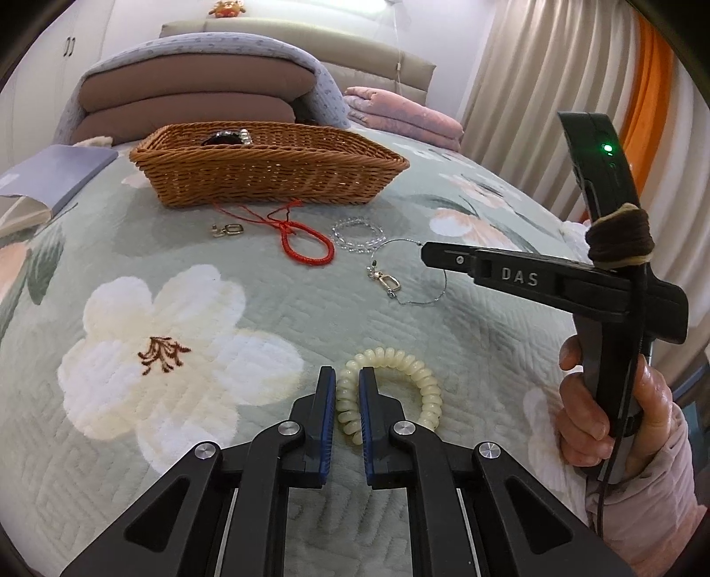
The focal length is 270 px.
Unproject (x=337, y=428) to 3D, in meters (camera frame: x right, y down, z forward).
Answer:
(-0.005, 0.056, 0.114)

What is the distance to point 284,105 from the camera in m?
0.56

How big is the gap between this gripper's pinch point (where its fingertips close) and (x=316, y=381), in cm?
1.7

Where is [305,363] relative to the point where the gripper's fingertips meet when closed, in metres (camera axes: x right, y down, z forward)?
(-0.023, -0.004, 0.007)

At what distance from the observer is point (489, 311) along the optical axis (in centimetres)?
21.0

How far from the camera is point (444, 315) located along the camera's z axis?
0.627 feet

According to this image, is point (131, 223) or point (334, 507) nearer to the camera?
point (334, 507)

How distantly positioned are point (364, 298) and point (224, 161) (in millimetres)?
161

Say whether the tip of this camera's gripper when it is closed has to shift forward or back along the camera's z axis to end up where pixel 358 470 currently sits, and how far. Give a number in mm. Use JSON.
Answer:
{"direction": "back", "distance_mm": 29}

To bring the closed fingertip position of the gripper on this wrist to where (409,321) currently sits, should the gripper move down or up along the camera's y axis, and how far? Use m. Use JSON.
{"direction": "up", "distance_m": 0.023}

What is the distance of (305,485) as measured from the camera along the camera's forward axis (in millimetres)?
63

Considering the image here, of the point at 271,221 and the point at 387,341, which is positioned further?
the point at 271,221

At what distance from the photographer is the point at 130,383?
9.8cm

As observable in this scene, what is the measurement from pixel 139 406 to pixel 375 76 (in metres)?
2.07

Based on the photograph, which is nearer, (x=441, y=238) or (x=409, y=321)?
(x=409, y=321)

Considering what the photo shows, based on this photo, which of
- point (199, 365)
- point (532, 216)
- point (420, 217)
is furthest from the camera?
point (532, 216)

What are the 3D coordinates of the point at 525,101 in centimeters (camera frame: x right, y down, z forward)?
(124.0, -142.3, 122.7)

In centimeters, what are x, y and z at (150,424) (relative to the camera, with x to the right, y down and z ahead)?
(-8.9, 5.4, 8.9)

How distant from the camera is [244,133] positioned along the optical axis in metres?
0.23

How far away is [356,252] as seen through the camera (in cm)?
22.4

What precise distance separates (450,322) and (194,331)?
165 millimetres

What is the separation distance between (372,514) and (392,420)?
49 millimetres

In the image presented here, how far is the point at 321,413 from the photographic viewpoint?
8.4cm

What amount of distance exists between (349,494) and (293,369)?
0.219 feet

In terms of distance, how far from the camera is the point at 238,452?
66 millimetres

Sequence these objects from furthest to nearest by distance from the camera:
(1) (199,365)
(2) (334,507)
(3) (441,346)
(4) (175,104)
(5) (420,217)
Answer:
(4) (175,104), (5) (420,217), (3) (441,346), (1) (199,365), (2) (334,507)

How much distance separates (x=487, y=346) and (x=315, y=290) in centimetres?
12.8
